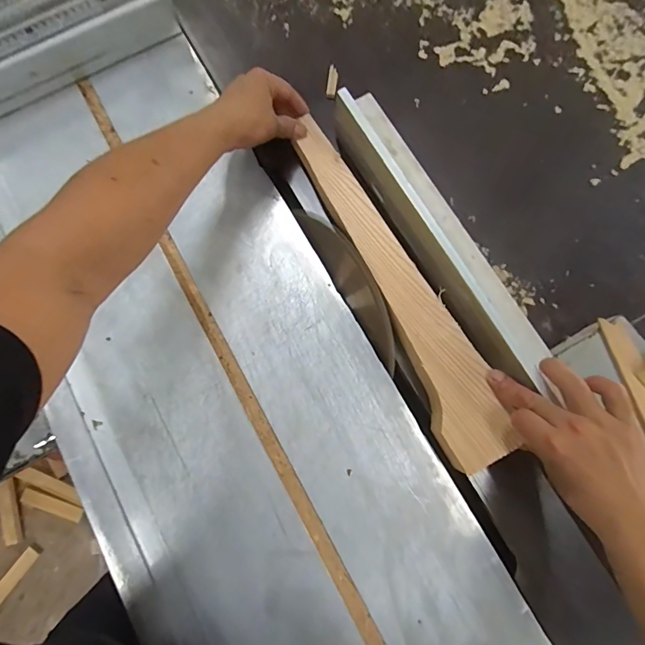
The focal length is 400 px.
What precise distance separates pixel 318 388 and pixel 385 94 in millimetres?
409

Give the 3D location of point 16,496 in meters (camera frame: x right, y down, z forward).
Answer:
(-0.947, 0.537, 1.231)

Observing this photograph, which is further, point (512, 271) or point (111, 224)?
point (512, 271)

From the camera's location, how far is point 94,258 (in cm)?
28.4

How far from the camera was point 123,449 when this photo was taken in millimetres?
458

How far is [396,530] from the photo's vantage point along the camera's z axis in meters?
0.439

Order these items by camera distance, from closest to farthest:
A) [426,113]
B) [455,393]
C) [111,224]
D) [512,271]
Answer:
1. [111,224]
2. [455,393]
3. [512,271]
4. [426,113]

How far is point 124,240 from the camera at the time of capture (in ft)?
1.009

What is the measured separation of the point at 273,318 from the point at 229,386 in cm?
9.7

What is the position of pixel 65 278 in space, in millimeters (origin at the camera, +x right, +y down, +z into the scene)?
(-170, -29, 263)

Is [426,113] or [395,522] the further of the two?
[426,113]

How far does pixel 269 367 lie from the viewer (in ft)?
1.565

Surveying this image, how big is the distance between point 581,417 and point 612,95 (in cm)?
46.7

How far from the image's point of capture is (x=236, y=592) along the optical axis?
0.432 metres

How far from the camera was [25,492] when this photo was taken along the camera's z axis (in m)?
1.241

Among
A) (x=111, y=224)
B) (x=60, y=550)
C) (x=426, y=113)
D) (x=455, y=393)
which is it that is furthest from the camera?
(x=60, y=550)

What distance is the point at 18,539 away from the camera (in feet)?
3.932

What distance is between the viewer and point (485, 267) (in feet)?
1.460

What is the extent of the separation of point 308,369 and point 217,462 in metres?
0.148

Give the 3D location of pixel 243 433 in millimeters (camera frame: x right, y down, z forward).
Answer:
(-91, 128, 460)

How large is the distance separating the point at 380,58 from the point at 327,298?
0.354 m

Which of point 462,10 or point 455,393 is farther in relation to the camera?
point 462,10

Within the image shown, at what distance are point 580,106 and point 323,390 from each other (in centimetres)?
51.2
